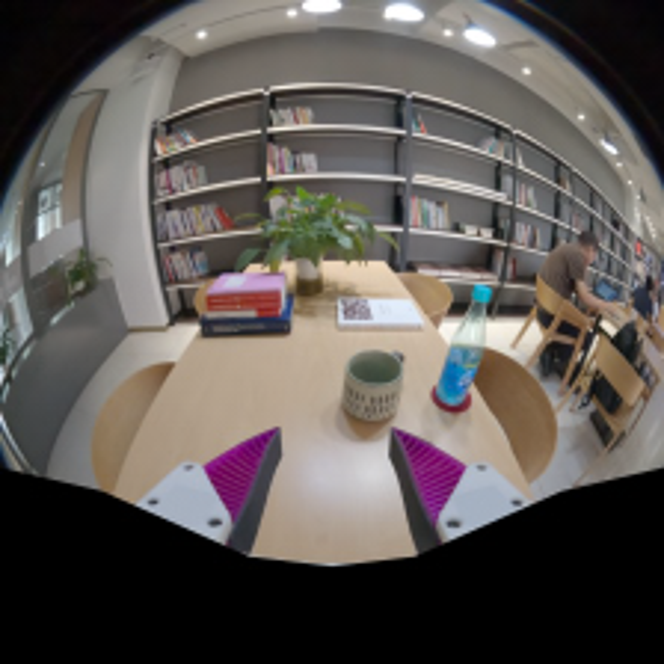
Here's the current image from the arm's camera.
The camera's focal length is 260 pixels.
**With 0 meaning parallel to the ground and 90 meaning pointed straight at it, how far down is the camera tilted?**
around 31 deg

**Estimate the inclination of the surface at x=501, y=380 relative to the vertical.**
around 18 deg

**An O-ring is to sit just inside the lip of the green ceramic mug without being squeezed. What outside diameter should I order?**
around 89mm

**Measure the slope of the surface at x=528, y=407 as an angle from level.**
around 63 deg

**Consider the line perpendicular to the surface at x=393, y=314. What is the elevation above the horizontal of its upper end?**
around 90 deg

